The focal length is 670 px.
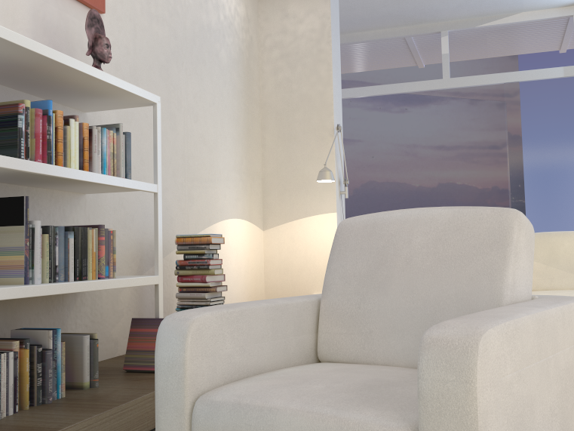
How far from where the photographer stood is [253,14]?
6.24m

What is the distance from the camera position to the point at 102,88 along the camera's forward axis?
3.12 metres

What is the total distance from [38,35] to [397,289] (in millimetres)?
2282

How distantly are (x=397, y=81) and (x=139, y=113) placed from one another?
11.0 meters

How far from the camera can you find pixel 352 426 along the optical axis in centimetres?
143

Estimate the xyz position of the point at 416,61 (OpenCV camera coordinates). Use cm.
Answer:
(189, -225, 975)

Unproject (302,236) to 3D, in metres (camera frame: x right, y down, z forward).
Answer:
(0.15, 0.19, 6.14)

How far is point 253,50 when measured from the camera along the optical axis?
20.3 ft

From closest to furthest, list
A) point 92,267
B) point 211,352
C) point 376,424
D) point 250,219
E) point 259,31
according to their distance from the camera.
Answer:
point 376,424 < point 211,352 < point 92,267 < point 250,219 < point 259,31

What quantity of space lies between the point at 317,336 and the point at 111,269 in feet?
4.29

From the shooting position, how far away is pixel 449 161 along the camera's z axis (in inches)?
562

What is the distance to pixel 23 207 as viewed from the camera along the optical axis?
256 centimetres

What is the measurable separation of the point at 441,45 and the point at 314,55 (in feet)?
9.36

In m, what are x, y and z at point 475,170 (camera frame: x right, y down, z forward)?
(4.08, -0.97, 14.50)

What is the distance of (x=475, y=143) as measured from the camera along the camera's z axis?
14.5m

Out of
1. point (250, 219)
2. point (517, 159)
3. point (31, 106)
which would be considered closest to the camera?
point (31, 106)

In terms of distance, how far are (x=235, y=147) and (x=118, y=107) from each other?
2.22 meters

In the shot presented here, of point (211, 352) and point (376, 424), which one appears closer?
point (376, 424)

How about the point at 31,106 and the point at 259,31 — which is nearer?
the point at 31,106

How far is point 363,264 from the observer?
2.13 metres

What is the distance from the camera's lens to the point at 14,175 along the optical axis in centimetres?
273

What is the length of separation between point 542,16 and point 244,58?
4153 millimetres

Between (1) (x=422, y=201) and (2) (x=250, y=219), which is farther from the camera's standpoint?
(1) (x=422, y=201)
